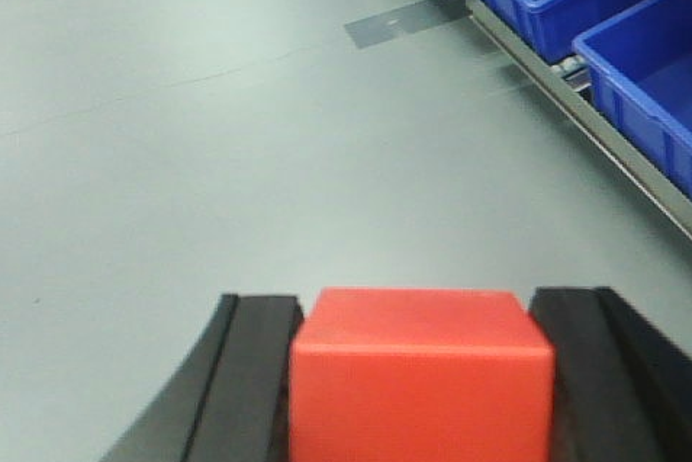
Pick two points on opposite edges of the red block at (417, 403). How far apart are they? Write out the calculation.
True size ≈ 3.1 cm
Edges: (290, 403), (550, 403)
Apparent size = 550 - 290 = 260 px
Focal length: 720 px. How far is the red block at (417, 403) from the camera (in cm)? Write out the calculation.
Depth = focal length · true size / apparent size = 720 · 3.1 / 260 = 8.6 cm
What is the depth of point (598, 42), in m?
1.227
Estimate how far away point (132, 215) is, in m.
1.512
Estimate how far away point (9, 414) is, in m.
1.202
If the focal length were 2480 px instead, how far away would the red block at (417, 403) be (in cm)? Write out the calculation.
Depth = focal length · true size / apparent size = 2480 · 3.1 / 260 = 29.6 cm
